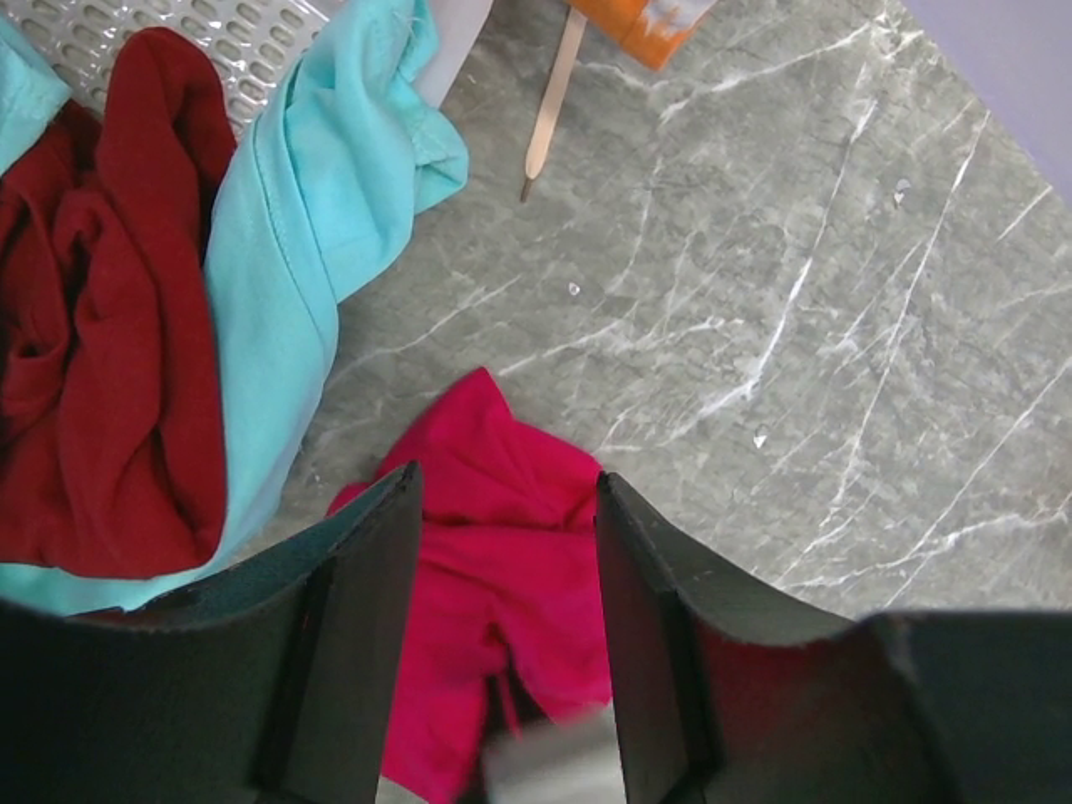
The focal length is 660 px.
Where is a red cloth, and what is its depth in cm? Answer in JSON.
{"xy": [113, 481], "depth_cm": 21.4}
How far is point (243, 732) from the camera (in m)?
0.063
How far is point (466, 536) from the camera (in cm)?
35.3
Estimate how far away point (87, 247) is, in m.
0.218
